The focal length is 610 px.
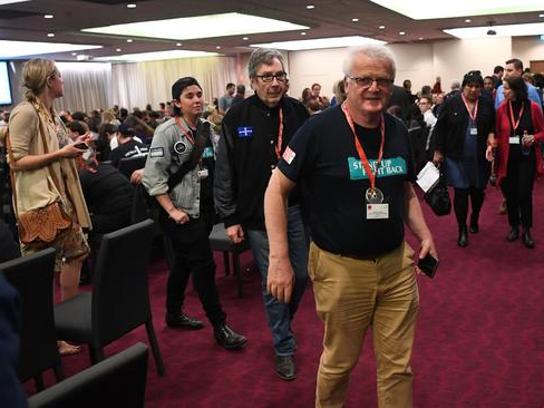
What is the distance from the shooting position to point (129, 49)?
55.6 ft

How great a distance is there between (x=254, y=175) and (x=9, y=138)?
1.21 m

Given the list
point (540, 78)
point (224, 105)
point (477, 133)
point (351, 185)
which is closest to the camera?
point (351, 185)

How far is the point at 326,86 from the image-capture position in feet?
69.8

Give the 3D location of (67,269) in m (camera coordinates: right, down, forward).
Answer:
(-1.07, 0.34, 3.24)

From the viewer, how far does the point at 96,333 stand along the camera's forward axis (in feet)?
8.60

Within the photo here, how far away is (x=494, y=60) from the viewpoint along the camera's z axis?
1828 centimetres

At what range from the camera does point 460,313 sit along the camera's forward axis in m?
3.68

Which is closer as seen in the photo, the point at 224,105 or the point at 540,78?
the point at 540,78

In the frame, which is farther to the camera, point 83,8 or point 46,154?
point 83,8

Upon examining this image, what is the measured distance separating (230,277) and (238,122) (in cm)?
206

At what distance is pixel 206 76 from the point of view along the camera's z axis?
72.4 feet

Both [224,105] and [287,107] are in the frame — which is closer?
[287,107]

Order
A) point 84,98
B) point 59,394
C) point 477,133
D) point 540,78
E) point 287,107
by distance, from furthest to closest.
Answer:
point 84,98
point 540,78
point 477,133
point 287,107
point 59,394

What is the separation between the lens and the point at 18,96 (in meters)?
19.8

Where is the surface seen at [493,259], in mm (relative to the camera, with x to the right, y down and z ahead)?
(1724, 430, 4744)

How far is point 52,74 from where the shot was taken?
302cm

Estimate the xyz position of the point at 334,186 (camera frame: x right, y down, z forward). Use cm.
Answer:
(21, -6, 201)

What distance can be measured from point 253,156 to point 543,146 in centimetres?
670

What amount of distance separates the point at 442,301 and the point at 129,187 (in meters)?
2.35

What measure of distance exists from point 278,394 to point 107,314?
84 cm

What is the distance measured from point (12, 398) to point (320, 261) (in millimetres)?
1508

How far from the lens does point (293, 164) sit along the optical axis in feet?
6.68
